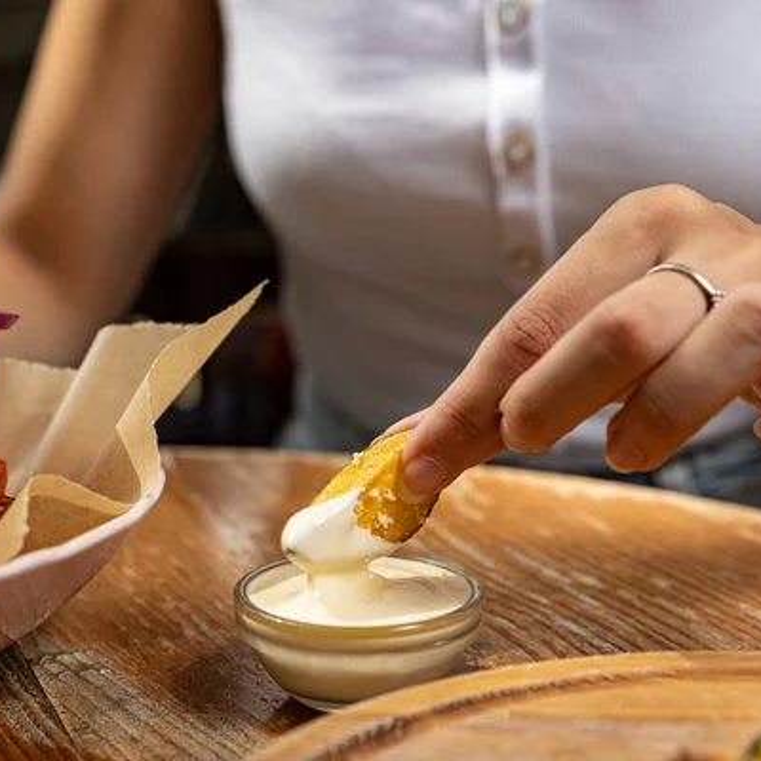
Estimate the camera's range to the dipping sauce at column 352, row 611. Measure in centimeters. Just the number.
54.8
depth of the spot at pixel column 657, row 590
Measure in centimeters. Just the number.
62.9
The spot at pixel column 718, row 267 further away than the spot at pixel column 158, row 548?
no
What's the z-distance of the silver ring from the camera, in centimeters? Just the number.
51.9
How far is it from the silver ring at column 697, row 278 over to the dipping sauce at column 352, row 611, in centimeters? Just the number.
12.7
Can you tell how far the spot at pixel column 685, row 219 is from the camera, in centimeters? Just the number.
55.1
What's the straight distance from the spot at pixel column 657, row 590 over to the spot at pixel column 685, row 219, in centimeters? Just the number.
13.4
